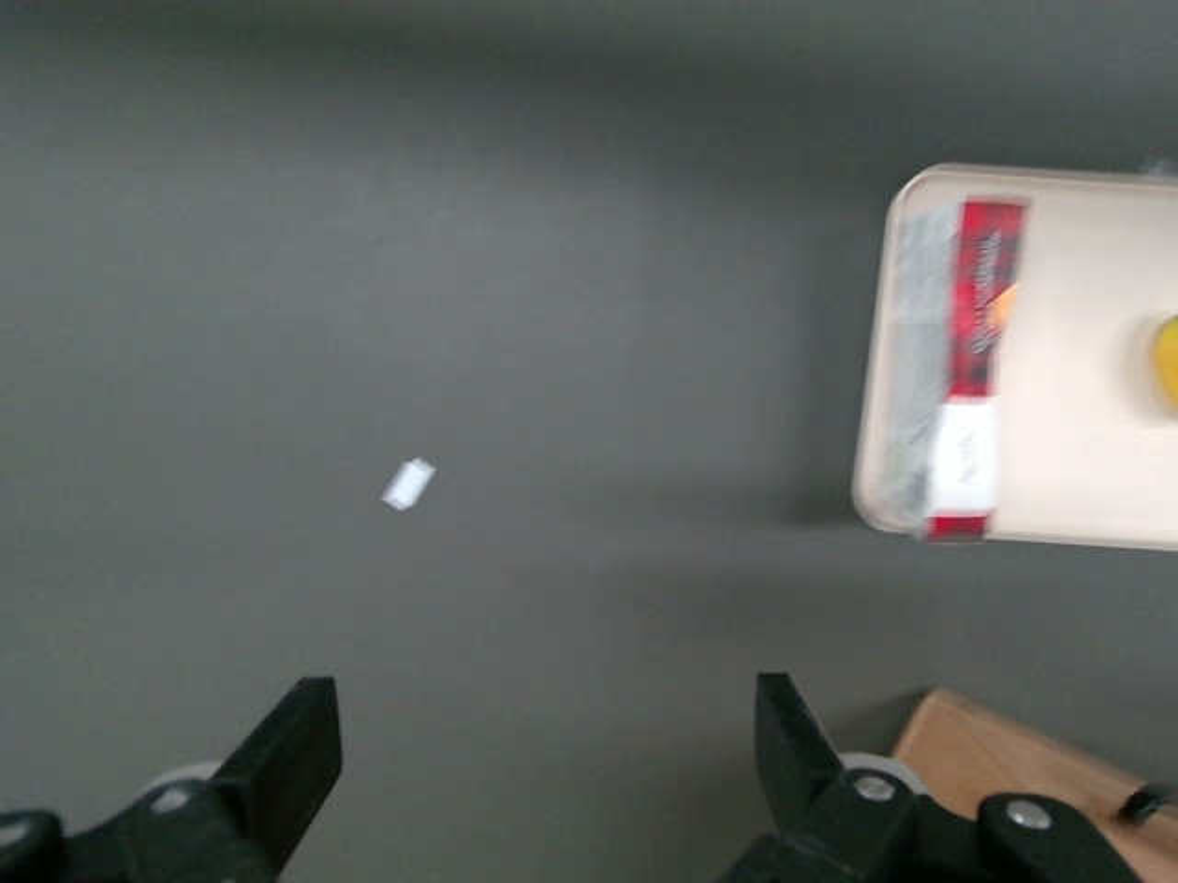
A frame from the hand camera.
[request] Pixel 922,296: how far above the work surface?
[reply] 3.9 centimeters
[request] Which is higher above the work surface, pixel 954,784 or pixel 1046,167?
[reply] Pixel 954,784
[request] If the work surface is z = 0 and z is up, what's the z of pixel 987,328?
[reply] 8.2 centimeters
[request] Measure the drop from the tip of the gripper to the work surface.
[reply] 38.7 centimeters
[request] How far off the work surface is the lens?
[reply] 54.1 centimeters
